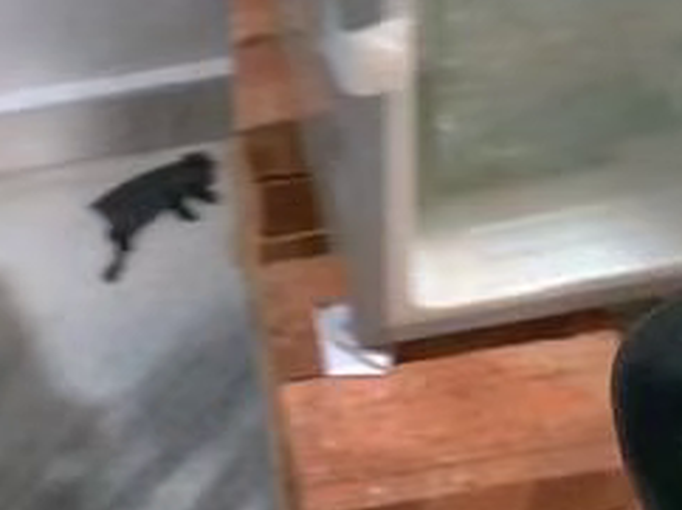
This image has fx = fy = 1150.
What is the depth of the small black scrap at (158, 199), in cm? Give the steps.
True size ≈ 12.6 cm
Endpoints: (109, 238), (212, 159)
Size in the image = sqrt((212 - 109)^2 + (238 - 159)^2) = 130 px
Depth = focal length * true size / size in the image = 1150 * 12.6 / 130 = 111.5 cm
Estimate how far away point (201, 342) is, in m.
0.959
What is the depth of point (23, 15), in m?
0.977
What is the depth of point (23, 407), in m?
0.946
